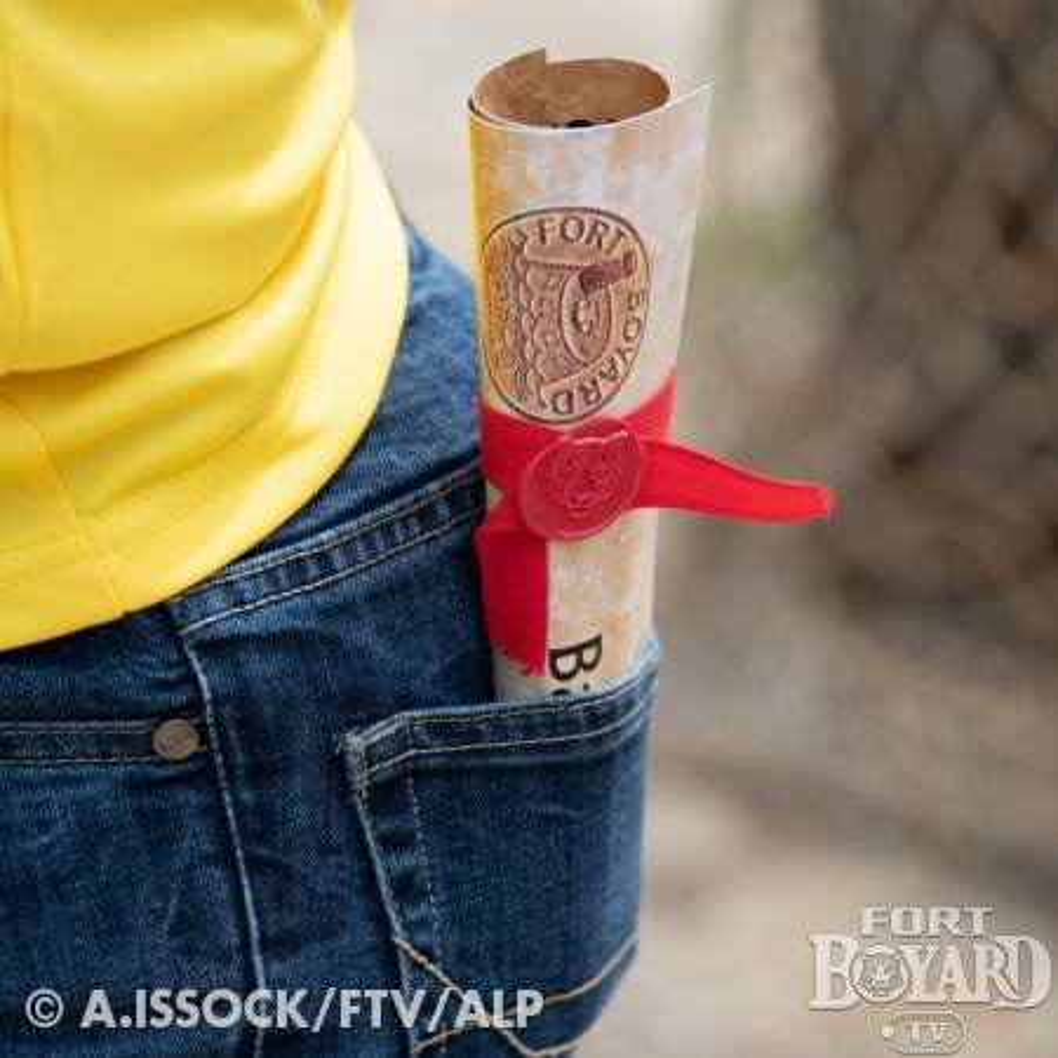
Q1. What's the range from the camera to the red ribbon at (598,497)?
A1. approx. 80.7 cm

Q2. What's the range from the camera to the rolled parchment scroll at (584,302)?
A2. approx. 77.9 cm

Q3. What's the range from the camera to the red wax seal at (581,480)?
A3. approx. 80.2 cm

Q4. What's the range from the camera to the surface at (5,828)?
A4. approx. 77.3 cm

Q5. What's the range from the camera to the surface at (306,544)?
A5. approx. 79.0 cm

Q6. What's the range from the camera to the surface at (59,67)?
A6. approx. 70.7 cm

